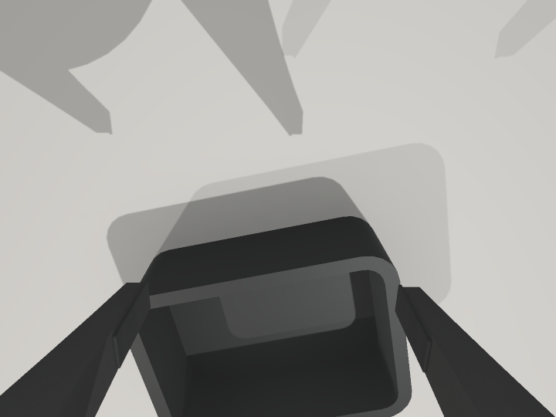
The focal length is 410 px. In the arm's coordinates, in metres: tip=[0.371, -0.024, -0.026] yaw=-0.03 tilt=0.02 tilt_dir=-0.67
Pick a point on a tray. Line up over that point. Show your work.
Tray: at (277, 328)
Spot straight below the gripper: (272, 205)
Gap right in the image: about 0.003 m
Gap up in the image: about -0.062 m
Image right, in the arm's axes = (cos(yaw), sin(yaw)) = (cos(-0.03), sin(-0.03)) = (1.000, -0.030)
Image up, in the arm's axes = (-sin(yaw), cos(yaw)) = (0.030, 1.000)
Move = gap right * image right + gap up * image up = 0.003 * (1.000, -0.030) + (-0.062) * (0.030, 1.000) = (0.001, -0.062) m
New position = tip + move = (0.371, -0.024) + (0.001, -0.062) = (0.372, -0.086) m
Length of the move = sqrt(0.001^2 + (-0.062)^2) = 0.062 m
Lined up already (within 0.02 m)? 0.062 >= 0.02, so no
